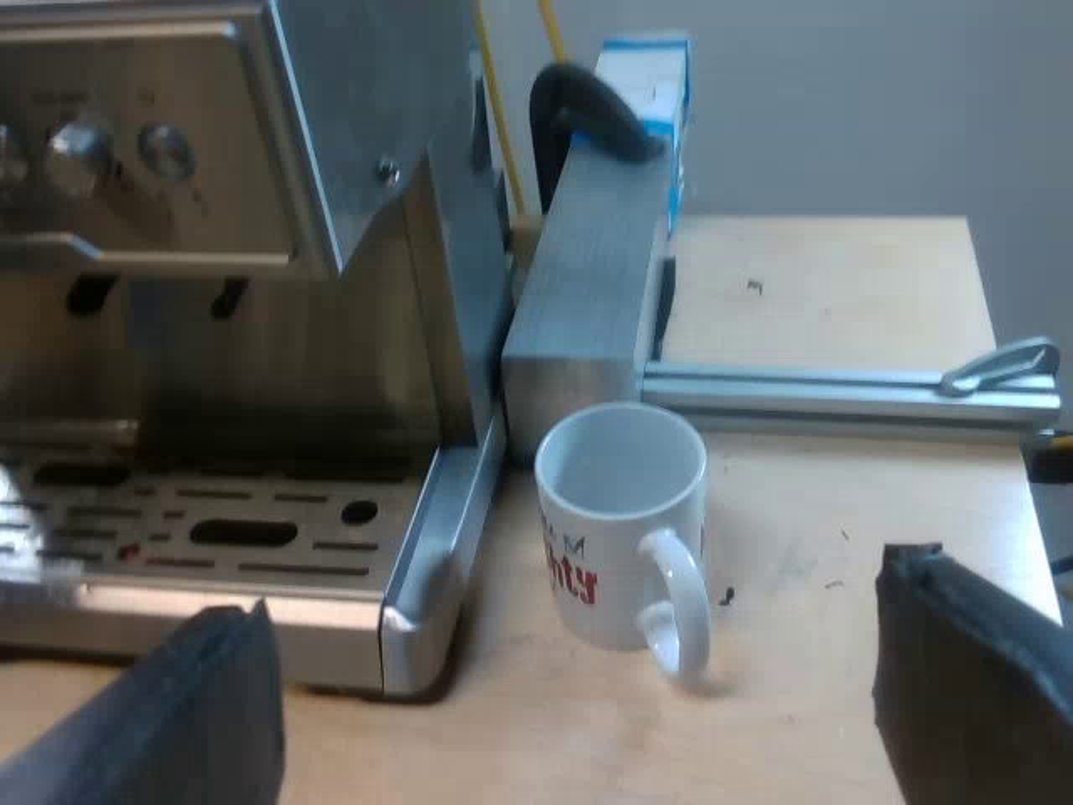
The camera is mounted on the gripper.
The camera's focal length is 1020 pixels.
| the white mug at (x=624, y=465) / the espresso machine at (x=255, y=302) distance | 20.7 centimetres |
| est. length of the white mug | 12.2 centimetres |
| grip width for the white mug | 7.5 centimetres |
